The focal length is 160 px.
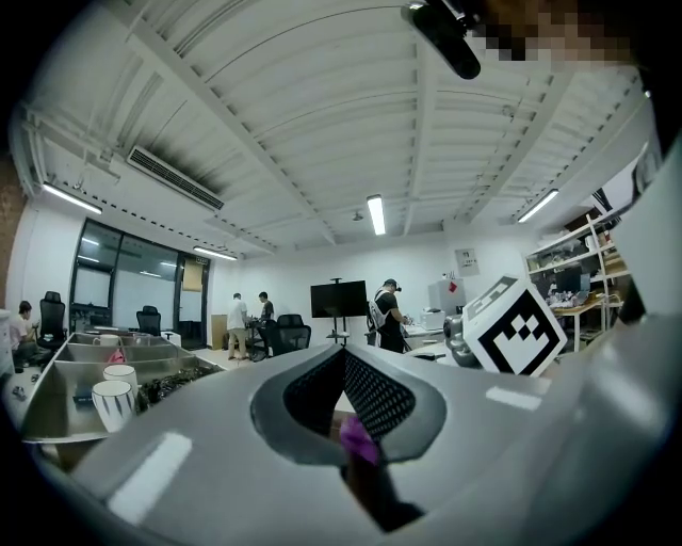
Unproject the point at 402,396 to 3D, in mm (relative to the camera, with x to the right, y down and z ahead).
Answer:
(27, 60, 59)

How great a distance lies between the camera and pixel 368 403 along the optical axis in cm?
7.6

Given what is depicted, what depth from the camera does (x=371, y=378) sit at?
0.08 m

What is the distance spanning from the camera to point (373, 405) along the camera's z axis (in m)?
0.07

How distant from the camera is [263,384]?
0.198 ft

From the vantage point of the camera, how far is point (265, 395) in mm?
54

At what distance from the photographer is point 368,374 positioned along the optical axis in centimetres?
7.8

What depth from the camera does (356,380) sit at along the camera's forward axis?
86 mm

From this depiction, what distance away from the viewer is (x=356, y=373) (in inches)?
3.43

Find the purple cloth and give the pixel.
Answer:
(356, 437)
